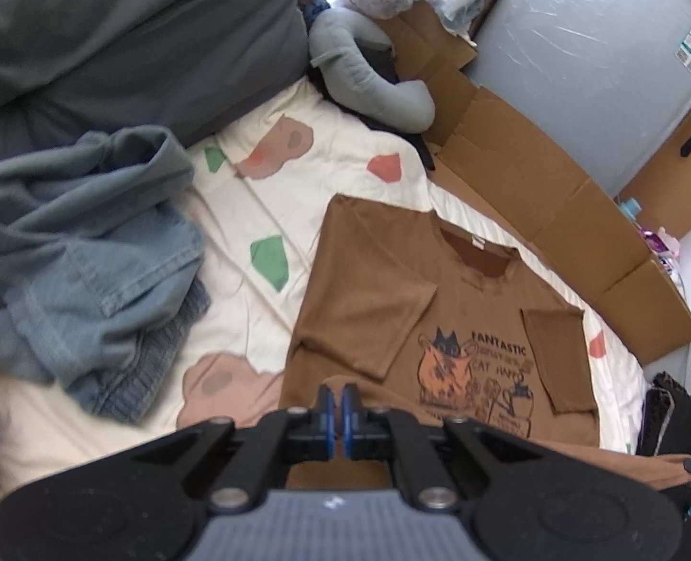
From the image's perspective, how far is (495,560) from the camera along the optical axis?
0.123ft

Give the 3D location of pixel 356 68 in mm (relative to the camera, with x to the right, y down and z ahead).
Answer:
(19, -346, 504)

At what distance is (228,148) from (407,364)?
1.325 feet

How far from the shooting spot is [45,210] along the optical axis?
23.2 centimetres

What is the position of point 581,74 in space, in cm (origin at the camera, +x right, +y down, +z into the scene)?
(44.8, -40.2, 47.9)

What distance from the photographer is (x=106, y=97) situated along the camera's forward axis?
12.02 inches

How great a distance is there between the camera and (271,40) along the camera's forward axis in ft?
1.414

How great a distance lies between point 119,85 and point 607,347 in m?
0.928

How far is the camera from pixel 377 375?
0.382 m

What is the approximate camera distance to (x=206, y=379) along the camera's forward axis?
1.057ft

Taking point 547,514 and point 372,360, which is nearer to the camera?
point 547,514

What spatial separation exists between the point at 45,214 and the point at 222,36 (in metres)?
0.325

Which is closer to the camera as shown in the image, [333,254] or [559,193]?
[333,254]

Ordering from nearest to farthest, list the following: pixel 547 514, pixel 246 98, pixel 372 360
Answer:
pixel 547 514 < pixel 372 360 < pixel 246 98

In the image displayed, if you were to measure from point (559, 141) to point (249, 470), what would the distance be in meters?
0.757

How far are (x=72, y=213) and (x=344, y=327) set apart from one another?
12.48 inches

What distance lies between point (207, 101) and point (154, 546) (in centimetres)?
50.8

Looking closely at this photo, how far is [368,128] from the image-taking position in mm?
562

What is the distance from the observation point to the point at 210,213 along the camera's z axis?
0.428m

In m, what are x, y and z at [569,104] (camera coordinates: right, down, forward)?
(0.435, -0.350, 0.527)

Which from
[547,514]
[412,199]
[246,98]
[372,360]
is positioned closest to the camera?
[547,514]

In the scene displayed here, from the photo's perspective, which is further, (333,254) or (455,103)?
(455,103)

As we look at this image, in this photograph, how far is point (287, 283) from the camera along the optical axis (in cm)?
40.7
